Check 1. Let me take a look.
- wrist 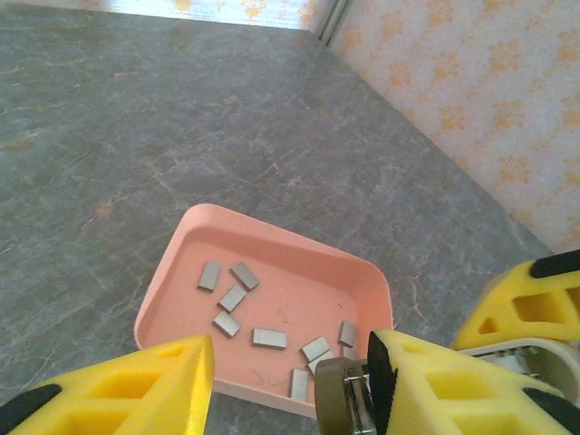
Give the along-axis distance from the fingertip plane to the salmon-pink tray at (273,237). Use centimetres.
19.8

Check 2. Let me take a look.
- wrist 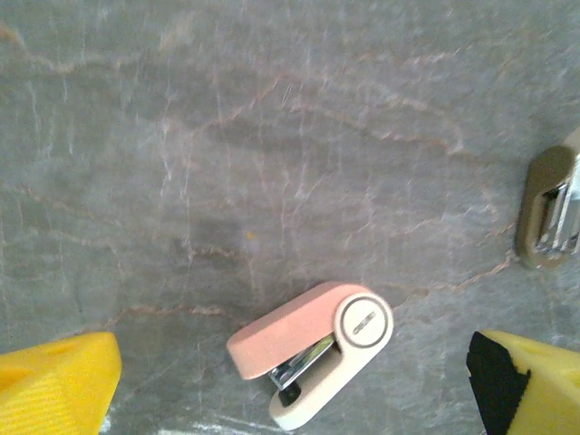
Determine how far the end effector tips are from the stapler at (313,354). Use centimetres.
5.7

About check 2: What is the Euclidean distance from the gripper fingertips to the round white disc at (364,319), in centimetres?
6.2

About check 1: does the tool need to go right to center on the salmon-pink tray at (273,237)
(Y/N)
N

